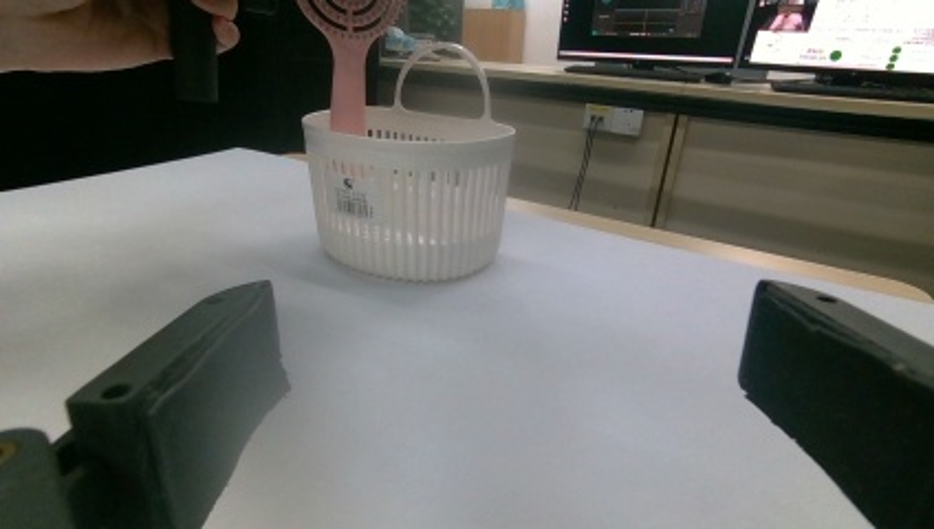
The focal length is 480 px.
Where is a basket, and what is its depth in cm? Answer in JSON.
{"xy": [408, 208], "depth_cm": 31.2}
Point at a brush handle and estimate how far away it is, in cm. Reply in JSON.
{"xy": [353, 78], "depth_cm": 32.9}
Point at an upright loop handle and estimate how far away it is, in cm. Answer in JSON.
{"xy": [443, 71], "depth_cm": 159.6}
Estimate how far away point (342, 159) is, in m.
0.310
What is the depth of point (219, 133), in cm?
114.7
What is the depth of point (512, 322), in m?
0.299
